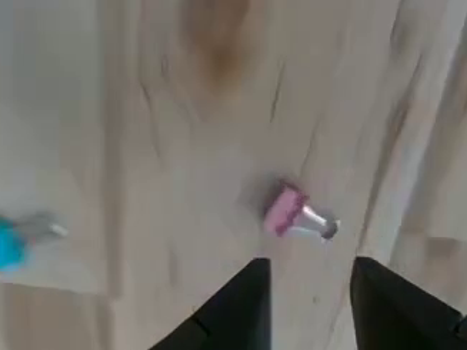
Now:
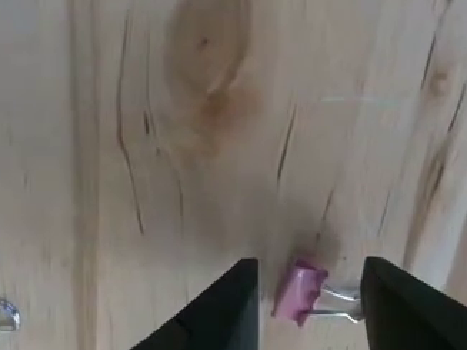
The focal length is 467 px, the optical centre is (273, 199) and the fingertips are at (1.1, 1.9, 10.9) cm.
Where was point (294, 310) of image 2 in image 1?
[277, 225]
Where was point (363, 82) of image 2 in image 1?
[342, 41]
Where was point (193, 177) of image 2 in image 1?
[202, 117]
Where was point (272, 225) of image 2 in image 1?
[265, 156]
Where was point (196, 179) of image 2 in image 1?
[204, 118]
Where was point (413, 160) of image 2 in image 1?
[381, 107]
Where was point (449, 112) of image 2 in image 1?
[410, 68]
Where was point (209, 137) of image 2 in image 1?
[214, 84]
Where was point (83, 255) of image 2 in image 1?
[111, 178]
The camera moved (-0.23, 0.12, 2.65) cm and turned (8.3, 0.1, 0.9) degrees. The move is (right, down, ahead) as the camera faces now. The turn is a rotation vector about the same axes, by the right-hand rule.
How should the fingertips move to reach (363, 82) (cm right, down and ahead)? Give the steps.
Same point in image 1: (342, 41)
Lens distortion: small
With the camera's turn undone = (342, 41) rotated by (-8.3, -0.1, -0.9) degrees = (337, 112)
Parallax in y = 112 - 82 = 30 px
Pixels from centre = 112 - 199 = -87 px
Depth = (focal length × move down - pixels from centre × move ahead) / parallax = (467 × 0.12 - (-87) × 2.65) / 30 = (56.04 - (-230.55)) / 30 = 286.59 / 30 = 9.6 cm
Right of the camera = (x - centre x) × depth / focal length = (363 - 273) × 9.6 / 467 = 1.9 cm
Down from the camera = (y - centre y) × depth / focal length = (82 - 199) × 9.6 / 467 = -2.4 cm
From the fingertips = (right, down, depth) - fingertips = (1.9, -2.4, 9.6) - (1.1, 1.9, 10.9) = (0.8, -4.3, -1.3) cm
Is that point where the fingertips would close? no
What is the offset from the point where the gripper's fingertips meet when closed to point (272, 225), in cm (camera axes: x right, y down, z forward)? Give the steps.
Same point in image 1: (265, 156)
Lens distortion: small
With the camera's turn undone = (265, 156) rotated by (-8.3, -0.1, -0.9) degrees = (264, 224)
Parallax in x = 264 - 272 = -8 px, too small to triangulate
Depth ≈ 11.3 cm
Right of the camera = (x - centre x) × depth / focal length = (272 - 273) × 11.3 / 467 = 0.0 cm
Down from the camera = (y - centre y) × depth / focal length = (225 - 199) × 11.3 / 467 = 0.6 cm
From the fingertips = (right, down, depth) - fingertips = (0.0, 0.6, 11.3) - (1.1, 1.9, 10.9) = (-1.1, -1.3, 0.4) cm
Is that point where the fingertips would close? maybe
